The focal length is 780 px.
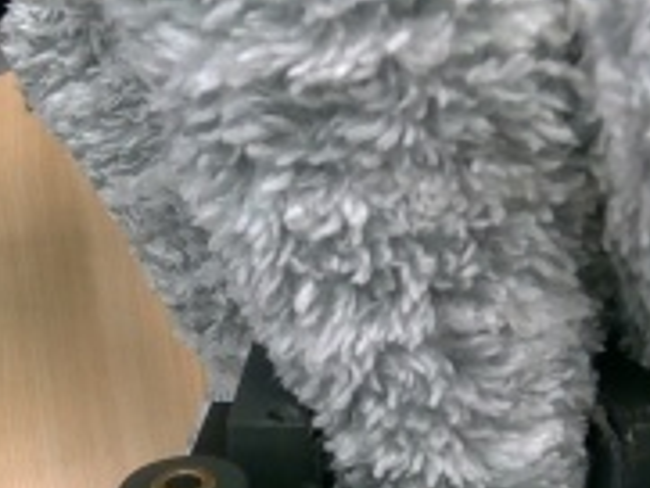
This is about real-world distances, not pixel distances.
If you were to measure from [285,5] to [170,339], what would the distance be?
26.9 cm

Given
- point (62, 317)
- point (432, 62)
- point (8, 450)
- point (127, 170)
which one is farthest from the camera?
point (62, 317)

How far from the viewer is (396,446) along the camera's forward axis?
75mm

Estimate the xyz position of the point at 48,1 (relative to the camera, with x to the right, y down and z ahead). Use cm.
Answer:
(-2.9, -2.5, 8.7)

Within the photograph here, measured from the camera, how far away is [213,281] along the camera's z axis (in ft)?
0.315

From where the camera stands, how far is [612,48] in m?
0.070

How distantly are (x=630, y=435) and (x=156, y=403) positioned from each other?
0.261 meters

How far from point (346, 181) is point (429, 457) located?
0.092 ft

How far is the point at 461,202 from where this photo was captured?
0.074 metres

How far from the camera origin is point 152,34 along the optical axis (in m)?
0.077

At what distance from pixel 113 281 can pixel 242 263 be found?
28.0 cm

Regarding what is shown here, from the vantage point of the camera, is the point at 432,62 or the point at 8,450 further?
the point at 8,450

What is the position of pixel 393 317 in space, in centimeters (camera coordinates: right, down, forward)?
(0.7, 0.7, 7.5)

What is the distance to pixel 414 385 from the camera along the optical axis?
7.5cm

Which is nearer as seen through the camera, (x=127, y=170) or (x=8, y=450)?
(x=127, y=170)

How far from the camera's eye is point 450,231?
7.4 centimetres

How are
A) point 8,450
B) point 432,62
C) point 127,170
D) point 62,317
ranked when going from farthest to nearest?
point 62,317 → point 8,450 → point 127,170 → point 432,62

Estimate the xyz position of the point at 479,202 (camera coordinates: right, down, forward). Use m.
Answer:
(0.015, -0.004, 0.073)

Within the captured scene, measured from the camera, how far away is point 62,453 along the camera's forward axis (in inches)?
12.07

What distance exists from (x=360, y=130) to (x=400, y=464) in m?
0.032

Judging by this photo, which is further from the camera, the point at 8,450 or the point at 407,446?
the point at 8,450

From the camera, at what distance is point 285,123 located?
7.4 cm

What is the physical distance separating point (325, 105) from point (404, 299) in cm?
1.9
